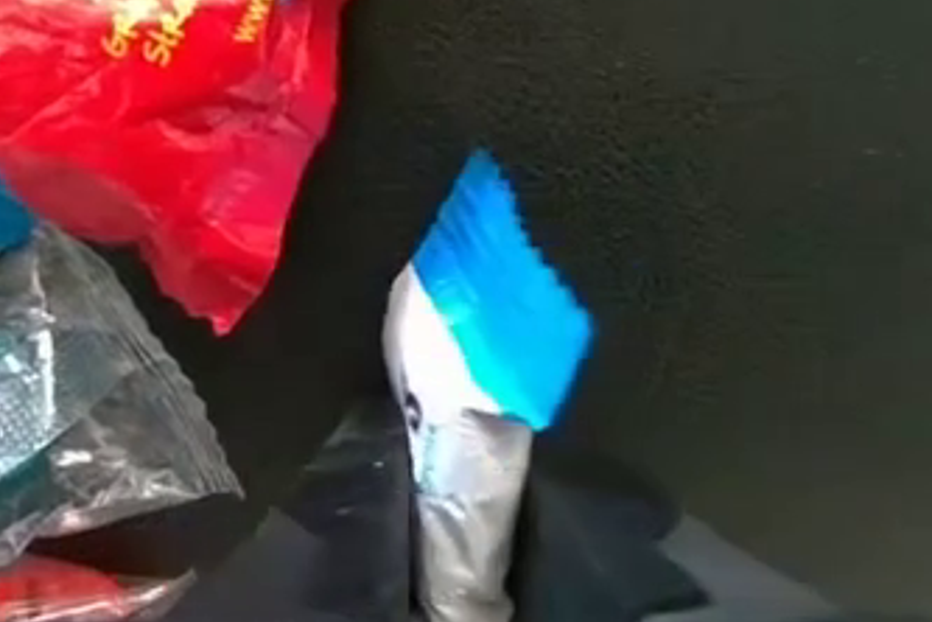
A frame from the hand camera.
How far does the blue-and-white candy at 466,435 sit to either side of the jaws? Left: 0.3 cm
